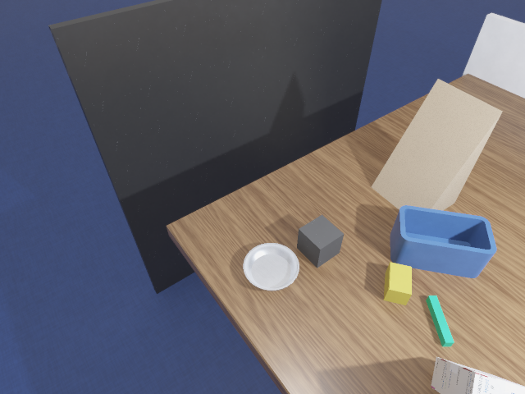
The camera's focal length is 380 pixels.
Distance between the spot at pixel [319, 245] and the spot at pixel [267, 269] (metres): 0.086 meters
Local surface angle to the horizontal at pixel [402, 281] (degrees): 0°
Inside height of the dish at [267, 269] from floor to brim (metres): 0.013 meters
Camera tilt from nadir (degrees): 44°
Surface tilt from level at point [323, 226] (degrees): 0°
